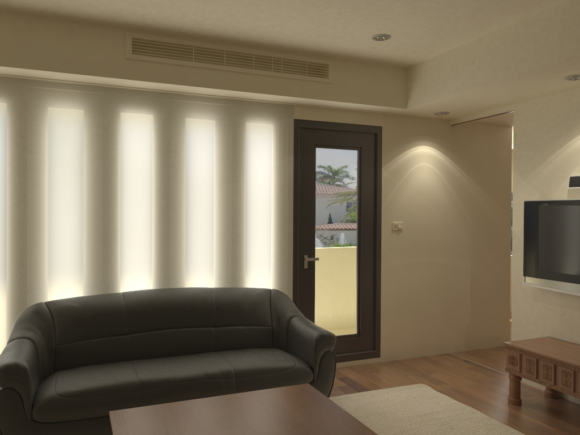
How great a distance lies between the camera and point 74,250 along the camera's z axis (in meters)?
4.08

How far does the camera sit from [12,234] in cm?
390

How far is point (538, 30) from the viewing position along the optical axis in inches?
141

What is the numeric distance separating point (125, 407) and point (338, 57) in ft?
11.2

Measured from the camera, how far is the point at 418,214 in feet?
17.8

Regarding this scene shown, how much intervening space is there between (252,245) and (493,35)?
8.79 feet

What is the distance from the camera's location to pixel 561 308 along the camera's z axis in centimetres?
428

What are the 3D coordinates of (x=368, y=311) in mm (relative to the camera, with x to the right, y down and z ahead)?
(816, 975, 5226)

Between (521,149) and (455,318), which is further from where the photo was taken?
(455,318)

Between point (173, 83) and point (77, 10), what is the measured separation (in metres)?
0.85

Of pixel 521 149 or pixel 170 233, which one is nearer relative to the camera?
pixel 170 233

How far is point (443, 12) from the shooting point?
3.59 meters

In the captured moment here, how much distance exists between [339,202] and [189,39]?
83.2 inches

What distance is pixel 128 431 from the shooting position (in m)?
2.47

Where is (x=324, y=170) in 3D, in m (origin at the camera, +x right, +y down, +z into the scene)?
(0.35, -0.47, 5.04)

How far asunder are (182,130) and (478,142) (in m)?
3.38

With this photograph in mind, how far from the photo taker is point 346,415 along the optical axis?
2.68 m

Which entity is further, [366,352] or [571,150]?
[366,352]

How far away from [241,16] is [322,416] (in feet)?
9.12

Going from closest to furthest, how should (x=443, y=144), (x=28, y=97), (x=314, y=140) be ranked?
(x=28, y=97)
(x=314, y=140)
(x=443, y=144)

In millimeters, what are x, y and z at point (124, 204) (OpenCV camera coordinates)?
(-1389, -107, 4225)

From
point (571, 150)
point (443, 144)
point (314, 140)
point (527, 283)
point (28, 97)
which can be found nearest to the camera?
point (28, 97)

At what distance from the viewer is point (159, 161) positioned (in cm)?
433
